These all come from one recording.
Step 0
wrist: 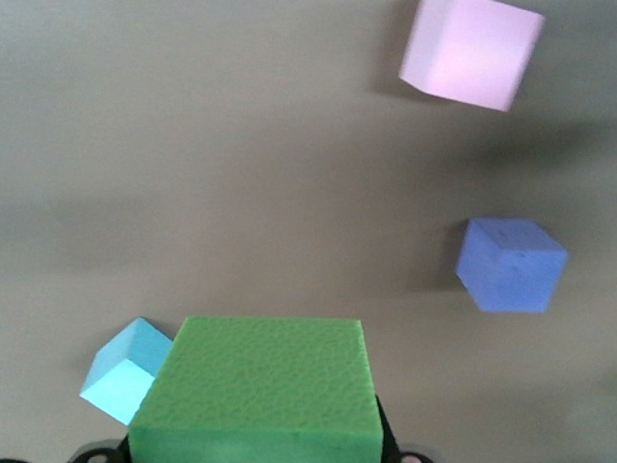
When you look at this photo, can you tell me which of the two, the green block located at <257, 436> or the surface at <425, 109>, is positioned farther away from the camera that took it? The surface at <425, 109>
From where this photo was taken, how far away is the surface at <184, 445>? 10.8 cm
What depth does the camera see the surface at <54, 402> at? 48.1 cm
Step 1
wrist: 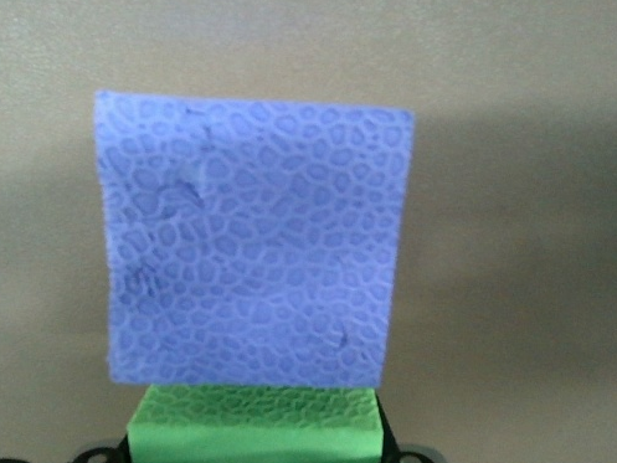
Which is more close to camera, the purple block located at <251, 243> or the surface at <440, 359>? The purple block located at <251, 243>
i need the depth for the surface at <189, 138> 8.6 cm
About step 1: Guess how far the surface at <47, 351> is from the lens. 16.1 cm
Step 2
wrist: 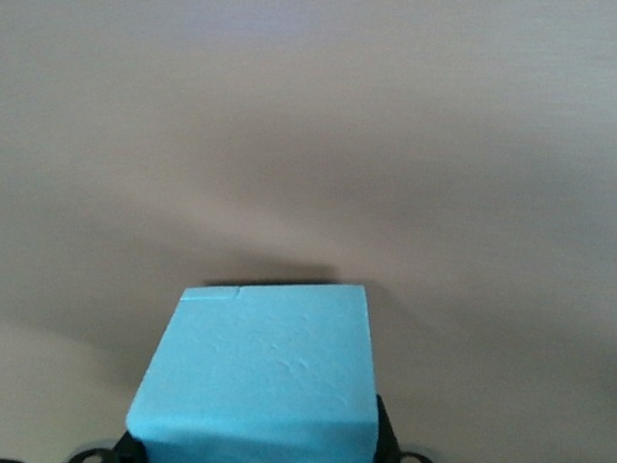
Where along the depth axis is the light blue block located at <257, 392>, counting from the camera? 12.3 cm
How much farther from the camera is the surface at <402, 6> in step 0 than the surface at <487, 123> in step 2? 19.9 cm
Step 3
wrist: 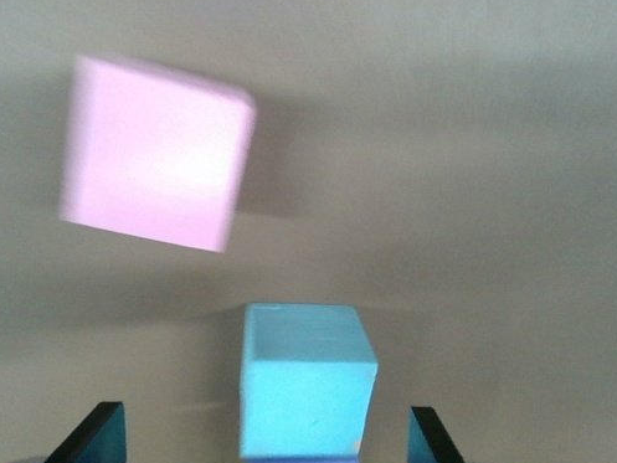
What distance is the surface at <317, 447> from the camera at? 23.3 cm
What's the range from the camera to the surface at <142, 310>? 26.2 cm
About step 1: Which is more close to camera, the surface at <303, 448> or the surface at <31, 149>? The surface at <303, 448>
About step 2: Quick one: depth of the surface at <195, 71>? 14.7 cm
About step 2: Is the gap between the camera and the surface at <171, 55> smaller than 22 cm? Yes
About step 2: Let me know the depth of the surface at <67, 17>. 14.1 cm
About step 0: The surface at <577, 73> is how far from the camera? 38.8 cm
